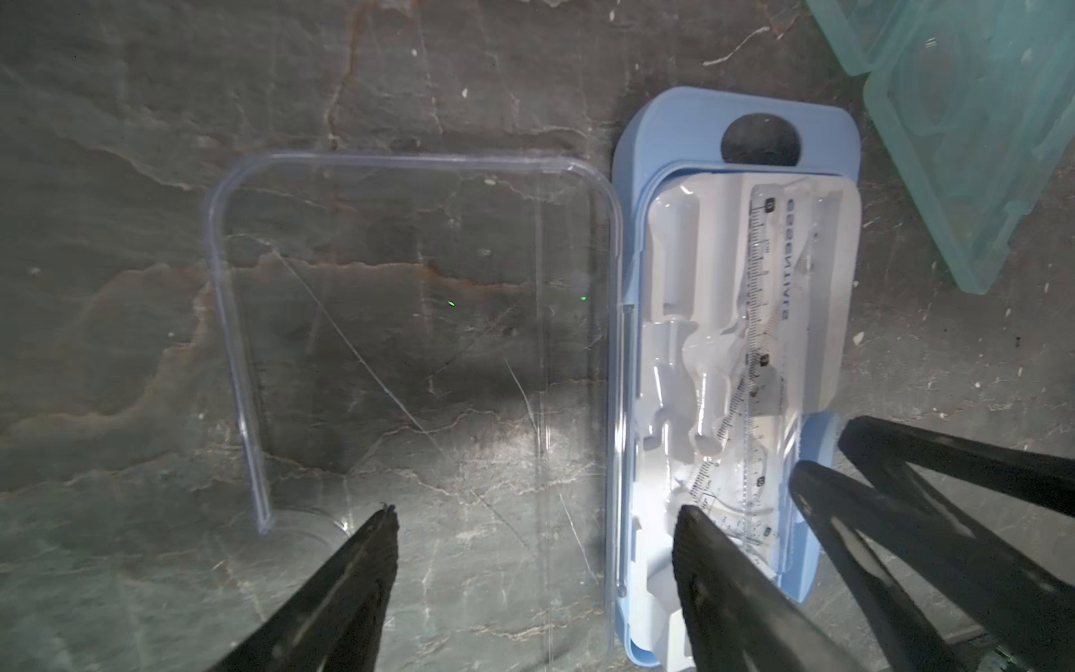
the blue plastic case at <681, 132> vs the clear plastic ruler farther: The clear plastic ruler.
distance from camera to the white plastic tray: 4.9 in.
